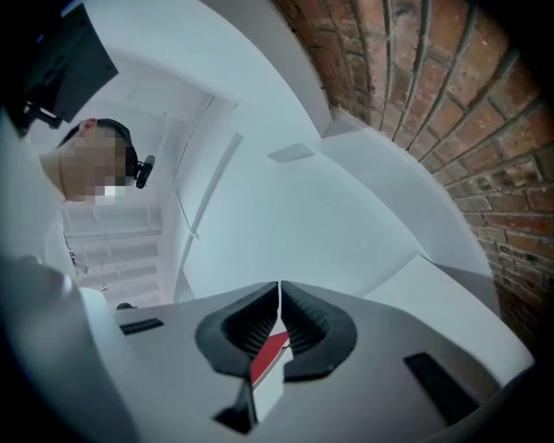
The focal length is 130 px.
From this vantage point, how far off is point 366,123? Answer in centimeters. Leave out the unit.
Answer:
42.2
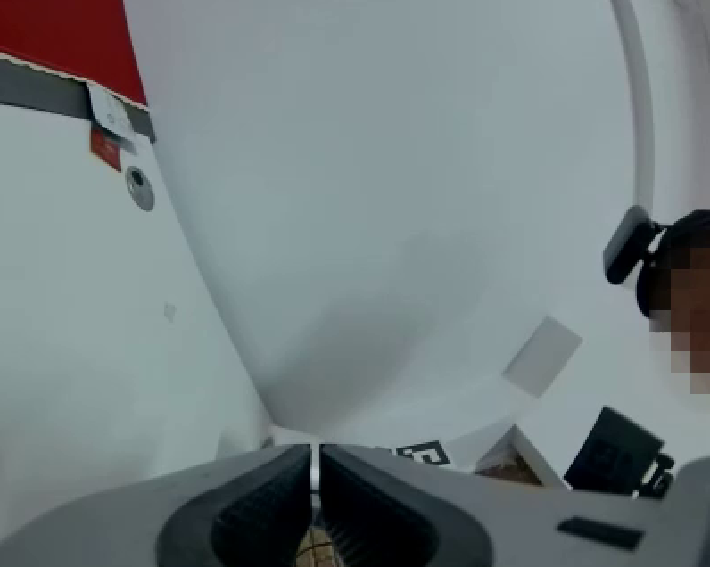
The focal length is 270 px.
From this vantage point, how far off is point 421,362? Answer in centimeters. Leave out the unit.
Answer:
66.4
